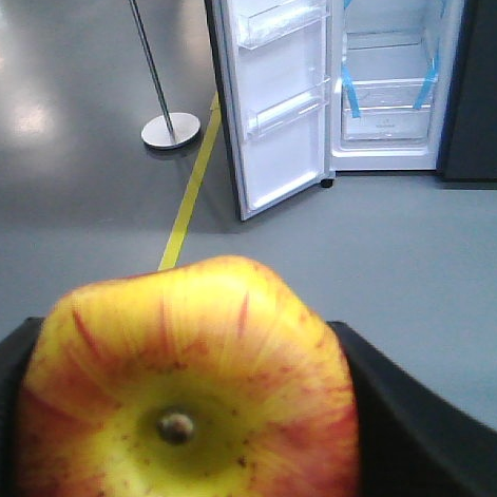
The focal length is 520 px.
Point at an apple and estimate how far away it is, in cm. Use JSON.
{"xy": [184, 381], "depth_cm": 9.2}
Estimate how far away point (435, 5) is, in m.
1.76
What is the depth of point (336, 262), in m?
1.64
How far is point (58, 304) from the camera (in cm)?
10.3
